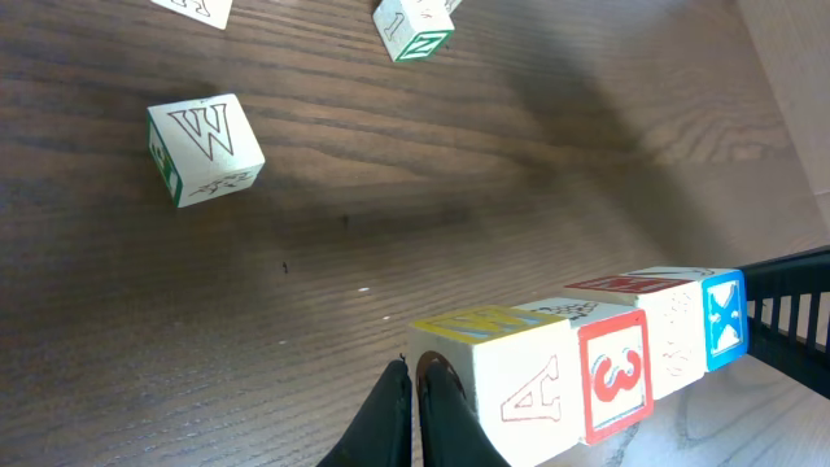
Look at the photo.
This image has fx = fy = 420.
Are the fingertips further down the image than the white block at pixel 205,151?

yes

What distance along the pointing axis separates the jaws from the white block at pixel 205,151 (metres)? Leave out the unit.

0.075

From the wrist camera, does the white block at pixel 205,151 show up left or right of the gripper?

left

